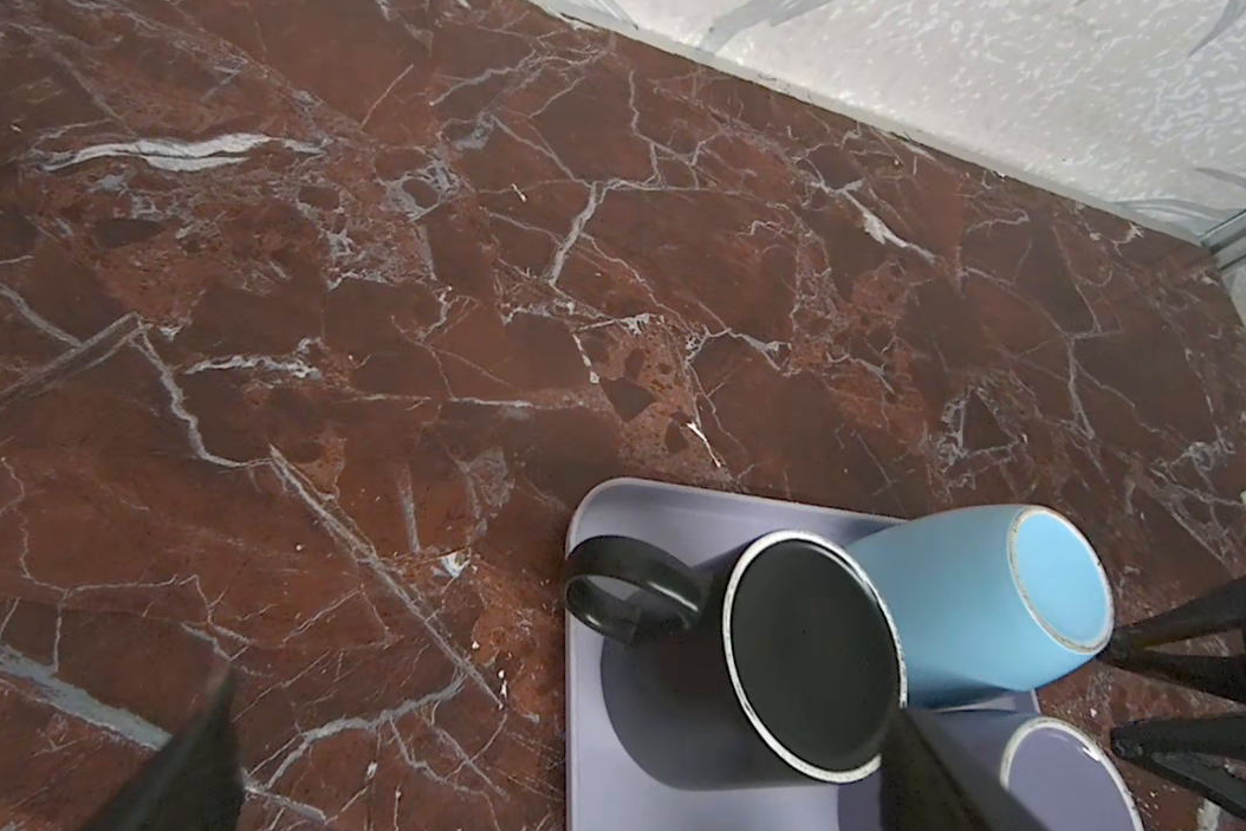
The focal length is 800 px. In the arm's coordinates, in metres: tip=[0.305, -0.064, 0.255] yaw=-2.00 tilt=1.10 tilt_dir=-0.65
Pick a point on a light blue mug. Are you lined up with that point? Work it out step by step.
Light blue mug: at (986, 578)
Going straight down, the gripper lands at: (285, 826)
Error right in the image ≈ 0.260 m
Error up in the image ≈ 0.084 m
Image right, in the arm's axes = (cos(yaw), sin(yaw)) = (cos(-2.00), sin(-2.00)) = (-0.416, -0.909)
Image up, in the arm's axes = (-sin(yaw), cos(yaw)) = (0.909, -0.416)
Move = error right · image right + error up · image up = 0.260 · (-0.416, -0.909) + 0.084 · (0.909, -0.416) = (-0.032, -0.271) m
New position = tip + move = (0.305, -0.064) + (-0.032, -0.271) = (0.273, -0.335) m
Length of the move = √((-0.032)² + (-0.271)²) = 0.273 m
Lined up (within 0.02 m)? 0.273 ≥ 0.02, so no
